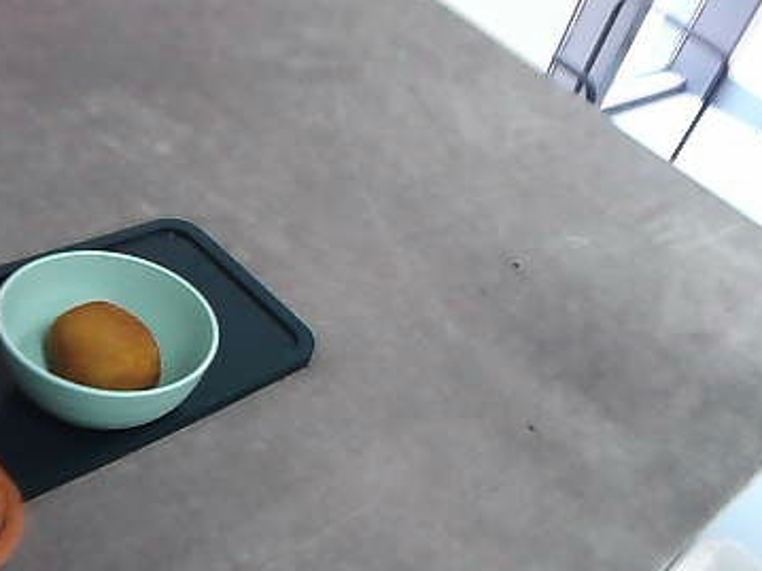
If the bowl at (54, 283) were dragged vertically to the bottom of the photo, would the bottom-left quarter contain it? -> yes
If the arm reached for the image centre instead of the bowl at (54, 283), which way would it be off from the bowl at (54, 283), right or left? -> right
